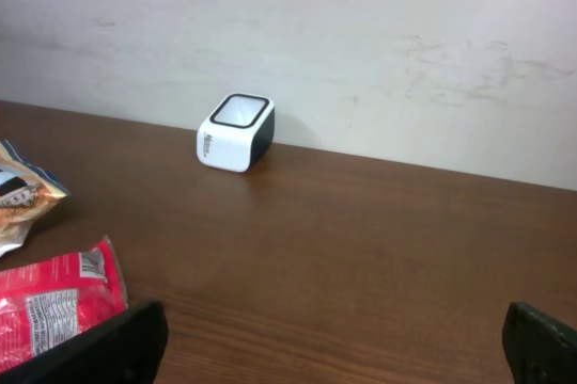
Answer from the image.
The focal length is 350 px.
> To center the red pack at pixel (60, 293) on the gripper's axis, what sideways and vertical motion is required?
You'd move 198 mm to the left and 100 mm down.
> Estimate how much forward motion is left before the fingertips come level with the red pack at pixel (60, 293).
121 mm ahead.
